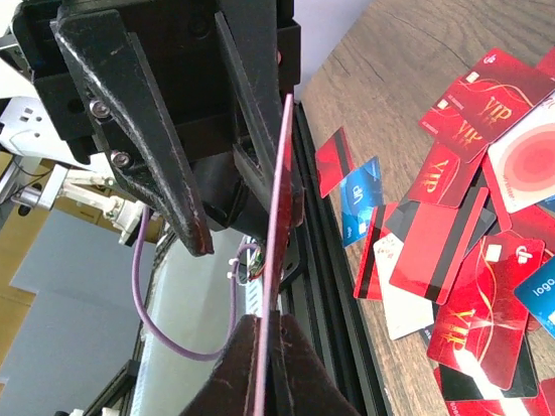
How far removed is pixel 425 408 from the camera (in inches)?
9.76

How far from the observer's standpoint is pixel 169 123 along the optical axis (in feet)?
0.334

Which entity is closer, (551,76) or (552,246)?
(552,246)

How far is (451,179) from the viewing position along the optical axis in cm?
30.1

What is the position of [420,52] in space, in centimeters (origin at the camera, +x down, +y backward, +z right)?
(-16.2, -41.0, 14.9)

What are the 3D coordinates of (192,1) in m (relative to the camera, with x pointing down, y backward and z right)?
(-0.068, -0.125, -0.028)

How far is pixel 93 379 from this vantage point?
2.870m

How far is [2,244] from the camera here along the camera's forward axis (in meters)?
3.217

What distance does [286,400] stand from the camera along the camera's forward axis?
0.205 feet

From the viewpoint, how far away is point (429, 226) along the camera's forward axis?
0.302 meters

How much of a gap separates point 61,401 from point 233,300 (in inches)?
113.48

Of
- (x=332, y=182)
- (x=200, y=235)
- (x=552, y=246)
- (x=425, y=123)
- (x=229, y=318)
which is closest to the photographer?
(x=200, y=235)

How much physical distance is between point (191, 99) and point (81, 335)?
3398 mm

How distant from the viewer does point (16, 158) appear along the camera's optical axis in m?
0.797

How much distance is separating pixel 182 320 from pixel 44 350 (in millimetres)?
2821

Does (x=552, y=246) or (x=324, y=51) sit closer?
(x=552, y=246)

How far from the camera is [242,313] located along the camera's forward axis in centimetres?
49.5

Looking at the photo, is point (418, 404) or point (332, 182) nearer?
point (418, 404)

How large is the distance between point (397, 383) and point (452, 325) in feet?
0.185

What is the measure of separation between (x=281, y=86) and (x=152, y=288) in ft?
2.791

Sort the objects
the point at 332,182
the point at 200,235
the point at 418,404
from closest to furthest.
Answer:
the point at 200,235 → the point at 418,404 → the point at 332,182

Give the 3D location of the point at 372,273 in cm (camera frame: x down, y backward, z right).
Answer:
(5.5, -33.5, 7.9)

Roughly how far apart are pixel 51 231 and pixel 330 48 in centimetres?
352.3
